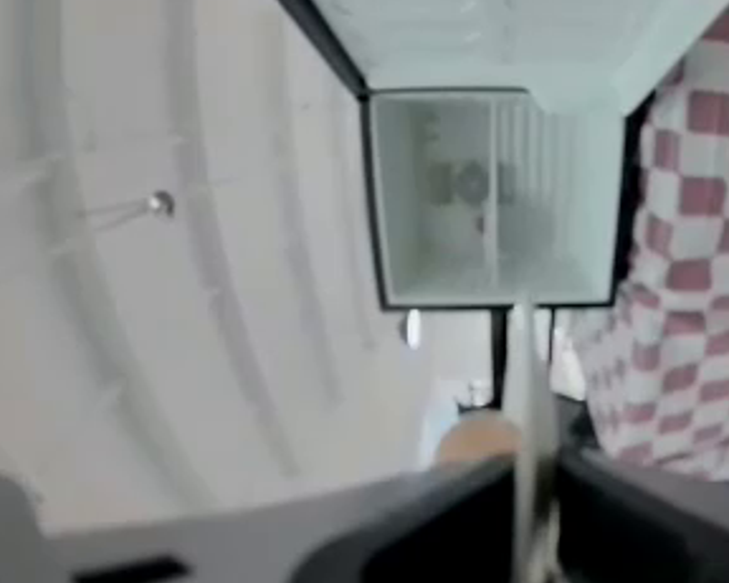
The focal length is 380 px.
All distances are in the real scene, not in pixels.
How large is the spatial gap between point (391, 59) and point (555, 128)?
423 millimetres

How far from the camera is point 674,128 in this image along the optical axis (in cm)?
37.4

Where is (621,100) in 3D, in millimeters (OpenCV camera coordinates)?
(322, -264, 391)

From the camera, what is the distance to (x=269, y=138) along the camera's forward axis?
13.160ft

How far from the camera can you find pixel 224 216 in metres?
3.799

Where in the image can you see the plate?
(530, 465)

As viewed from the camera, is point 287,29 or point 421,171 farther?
point 287,29

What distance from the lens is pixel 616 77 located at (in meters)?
0.380

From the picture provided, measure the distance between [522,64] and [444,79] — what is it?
0.110 meters

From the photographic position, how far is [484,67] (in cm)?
44.4

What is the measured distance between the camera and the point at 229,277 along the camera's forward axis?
13.070 ft

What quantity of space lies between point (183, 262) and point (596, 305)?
3449 millimetres

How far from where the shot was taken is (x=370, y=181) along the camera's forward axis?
0.646 meters

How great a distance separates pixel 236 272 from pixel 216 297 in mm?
344

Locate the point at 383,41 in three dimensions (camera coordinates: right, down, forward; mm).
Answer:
(3, -297, 422)

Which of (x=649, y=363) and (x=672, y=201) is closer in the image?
(x=672, y=201)

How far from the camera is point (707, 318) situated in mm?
458

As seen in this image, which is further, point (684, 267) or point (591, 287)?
point (591, 287)
